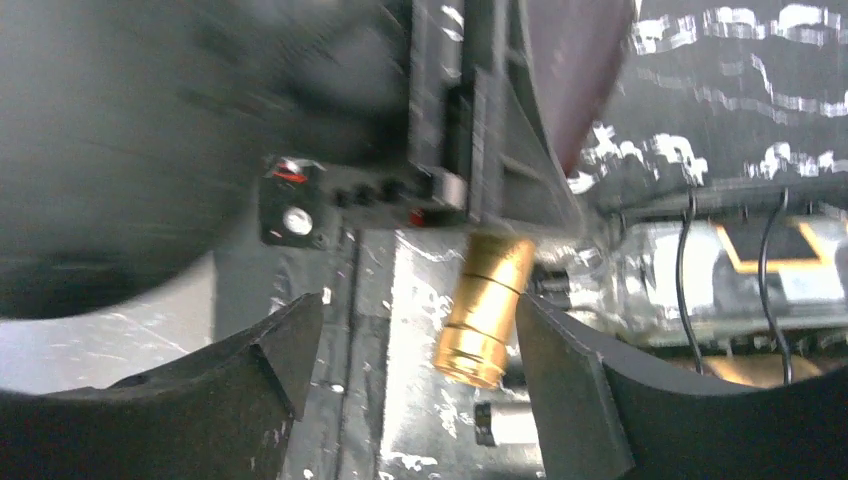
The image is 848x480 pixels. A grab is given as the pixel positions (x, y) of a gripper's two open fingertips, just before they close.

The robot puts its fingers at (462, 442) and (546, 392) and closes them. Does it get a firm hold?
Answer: Yes

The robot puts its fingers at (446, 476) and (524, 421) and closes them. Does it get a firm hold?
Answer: No

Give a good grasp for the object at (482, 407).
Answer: [[454, 409], [549, 414]]

